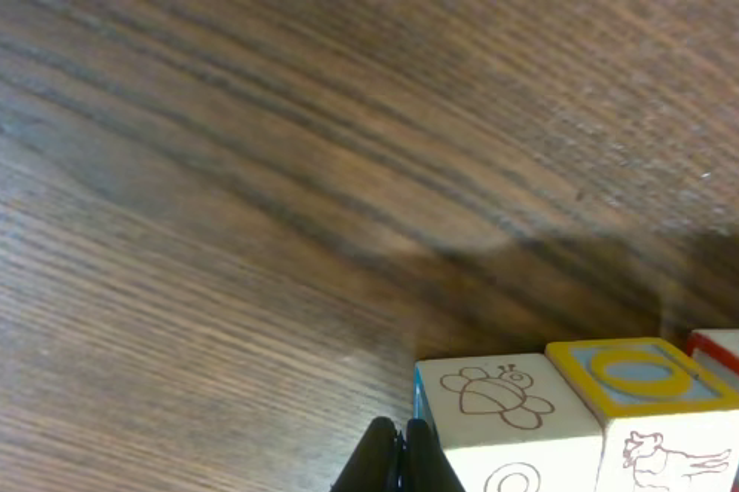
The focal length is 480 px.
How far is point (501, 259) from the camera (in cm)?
10.6
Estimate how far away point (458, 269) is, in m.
0.106
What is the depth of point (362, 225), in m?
0.100
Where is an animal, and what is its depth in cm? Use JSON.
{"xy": [492, 394], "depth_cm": 9.8}
